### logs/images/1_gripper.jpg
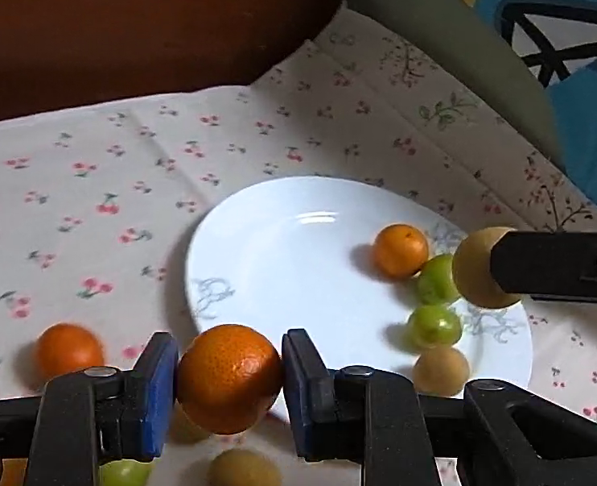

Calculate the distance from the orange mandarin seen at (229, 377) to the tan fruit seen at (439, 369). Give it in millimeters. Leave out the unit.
183
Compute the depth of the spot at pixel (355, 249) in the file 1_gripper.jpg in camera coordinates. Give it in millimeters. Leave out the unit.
377
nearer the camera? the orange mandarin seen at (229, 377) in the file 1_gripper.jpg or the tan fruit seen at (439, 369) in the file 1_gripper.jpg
orange mandarin
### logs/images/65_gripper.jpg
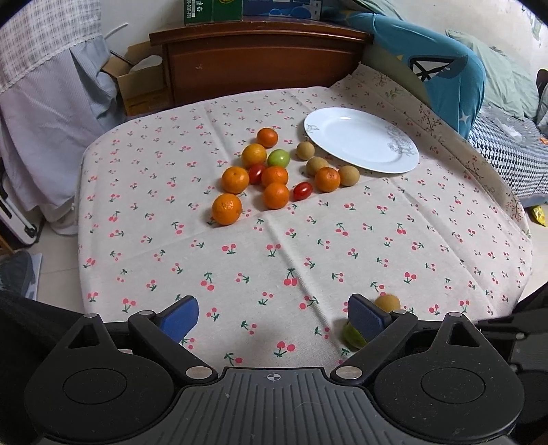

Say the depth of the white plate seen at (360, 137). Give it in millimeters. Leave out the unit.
409
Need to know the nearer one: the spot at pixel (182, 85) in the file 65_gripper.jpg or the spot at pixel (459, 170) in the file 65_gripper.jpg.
spot at pixel (459, 170) in the file 65_gripper.jpg
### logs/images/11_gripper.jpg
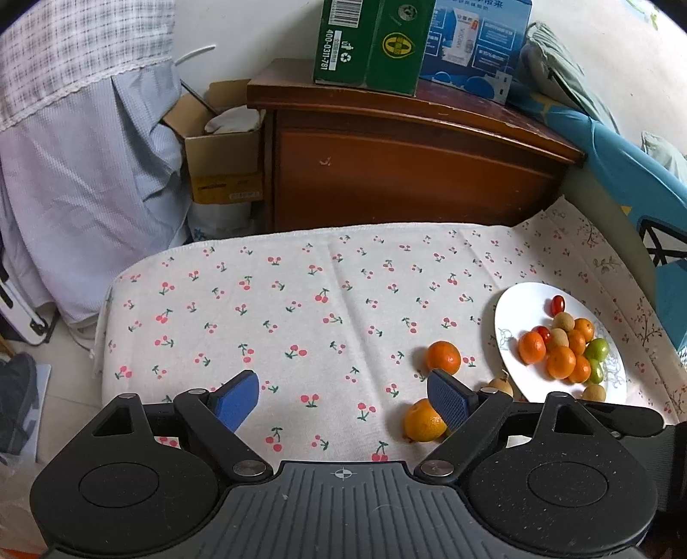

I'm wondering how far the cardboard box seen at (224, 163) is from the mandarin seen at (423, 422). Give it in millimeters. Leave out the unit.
477
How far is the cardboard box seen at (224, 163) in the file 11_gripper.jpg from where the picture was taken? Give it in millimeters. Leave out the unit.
471
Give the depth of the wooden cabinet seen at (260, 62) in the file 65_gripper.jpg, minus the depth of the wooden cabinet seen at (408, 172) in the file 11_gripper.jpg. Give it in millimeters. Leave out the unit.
73
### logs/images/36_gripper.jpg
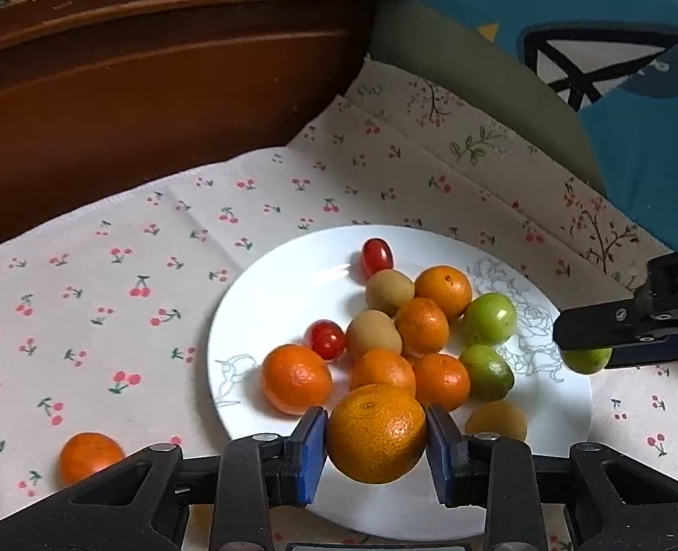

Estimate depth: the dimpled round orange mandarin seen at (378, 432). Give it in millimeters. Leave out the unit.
129
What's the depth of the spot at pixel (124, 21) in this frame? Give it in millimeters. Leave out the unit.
274
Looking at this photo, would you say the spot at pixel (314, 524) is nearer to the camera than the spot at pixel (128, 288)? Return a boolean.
True
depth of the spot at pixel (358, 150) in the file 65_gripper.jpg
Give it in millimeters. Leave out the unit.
380
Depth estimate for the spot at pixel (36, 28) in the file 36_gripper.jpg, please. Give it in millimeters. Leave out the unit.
230
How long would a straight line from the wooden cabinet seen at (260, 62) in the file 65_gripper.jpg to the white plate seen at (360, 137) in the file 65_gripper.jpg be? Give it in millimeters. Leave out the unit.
283
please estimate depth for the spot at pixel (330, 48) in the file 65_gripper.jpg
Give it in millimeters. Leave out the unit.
468
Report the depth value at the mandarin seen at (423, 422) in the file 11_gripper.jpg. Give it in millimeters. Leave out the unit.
214
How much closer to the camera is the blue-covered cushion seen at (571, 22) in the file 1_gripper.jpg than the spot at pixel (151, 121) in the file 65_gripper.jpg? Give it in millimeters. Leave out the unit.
63
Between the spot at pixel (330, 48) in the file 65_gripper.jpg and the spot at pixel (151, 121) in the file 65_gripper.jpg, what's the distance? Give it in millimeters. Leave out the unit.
431
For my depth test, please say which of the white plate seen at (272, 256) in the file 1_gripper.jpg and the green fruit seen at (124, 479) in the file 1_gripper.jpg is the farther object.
white plate
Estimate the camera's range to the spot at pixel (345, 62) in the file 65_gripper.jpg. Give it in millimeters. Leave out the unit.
506
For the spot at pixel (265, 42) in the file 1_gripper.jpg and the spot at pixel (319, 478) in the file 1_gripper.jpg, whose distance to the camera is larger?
spot at pixel (265, 42) in the file 1_gripper.jpg
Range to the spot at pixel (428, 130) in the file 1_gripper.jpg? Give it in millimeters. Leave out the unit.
438
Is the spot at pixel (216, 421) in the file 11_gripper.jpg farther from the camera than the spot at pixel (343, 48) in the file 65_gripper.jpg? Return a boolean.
False
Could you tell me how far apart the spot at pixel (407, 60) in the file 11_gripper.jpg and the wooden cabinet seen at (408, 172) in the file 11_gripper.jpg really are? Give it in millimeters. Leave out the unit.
154
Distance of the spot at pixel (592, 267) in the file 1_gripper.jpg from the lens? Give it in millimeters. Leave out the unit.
148
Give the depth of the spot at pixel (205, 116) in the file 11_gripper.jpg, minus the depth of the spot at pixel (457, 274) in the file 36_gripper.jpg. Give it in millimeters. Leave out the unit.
319
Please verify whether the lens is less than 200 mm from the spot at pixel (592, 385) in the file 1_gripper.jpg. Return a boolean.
False
